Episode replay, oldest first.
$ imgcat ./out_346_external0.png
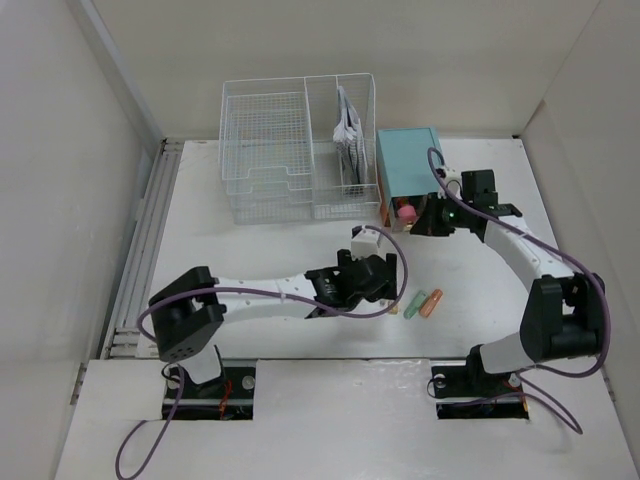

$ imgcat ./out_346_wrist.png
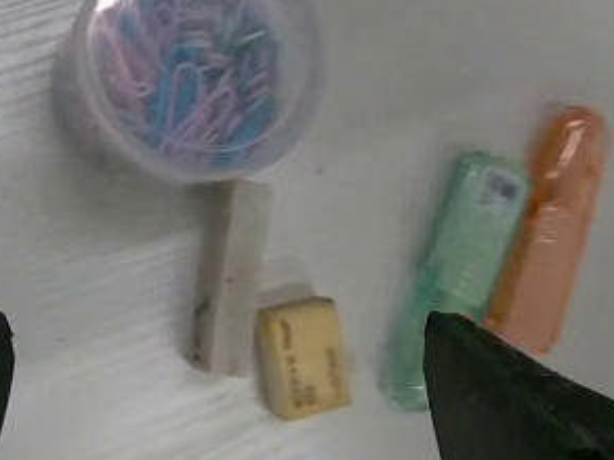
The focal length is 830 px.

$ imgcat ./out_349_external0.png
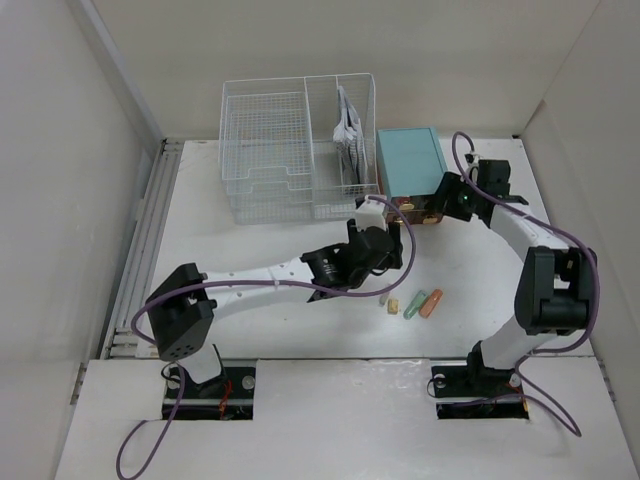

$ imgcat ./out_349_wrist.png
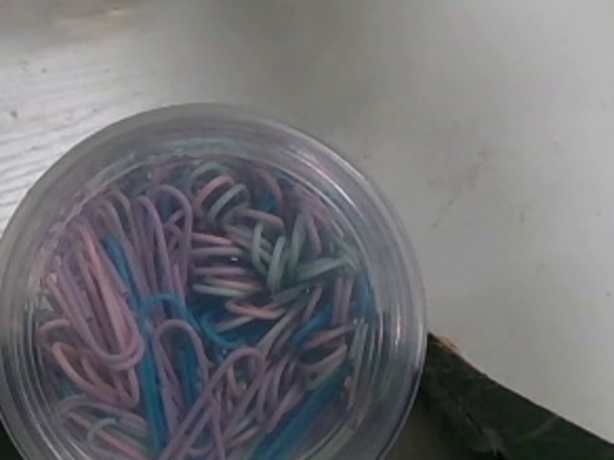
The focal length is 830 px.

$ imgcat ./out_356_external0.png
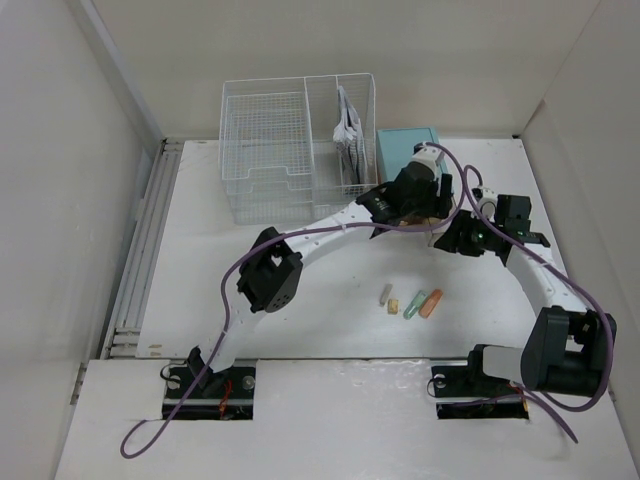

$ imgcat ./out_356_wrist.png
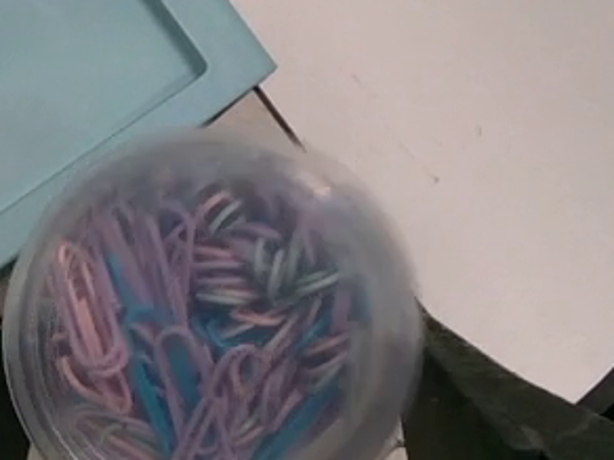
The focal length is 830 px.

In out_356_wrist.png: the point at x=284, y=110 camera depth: 35 cm.
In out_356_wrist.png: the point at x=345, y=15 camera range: 37 cm.
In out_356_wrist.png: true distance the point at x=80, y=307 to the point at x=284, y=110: 23 cm.
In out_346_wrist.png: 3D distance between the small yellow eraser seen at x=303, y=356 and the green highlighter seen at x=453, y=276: 6 cm.
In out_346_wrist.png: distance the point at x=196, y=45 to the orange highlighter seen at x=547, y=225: 14 cm.
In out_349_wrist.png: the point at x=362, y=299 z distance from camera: 12 cm.
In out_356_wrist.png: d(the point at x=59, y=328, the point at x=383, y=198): 25 cm.
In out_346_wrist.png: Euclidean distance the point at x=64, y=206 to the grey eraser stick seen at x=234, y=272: 5 cm.
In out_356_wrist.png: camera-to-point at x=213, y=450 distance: 13 cm.
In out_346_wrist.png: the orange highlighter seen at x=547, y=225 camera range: 27 cm.
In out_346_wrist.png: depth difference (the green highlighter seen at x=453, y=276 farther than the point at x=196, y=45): 7 cm.
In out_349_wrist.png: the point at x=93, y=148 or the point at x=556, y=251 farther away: The point at x=556, y=251.
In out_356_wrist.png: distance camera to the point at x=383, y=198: 36 cm.
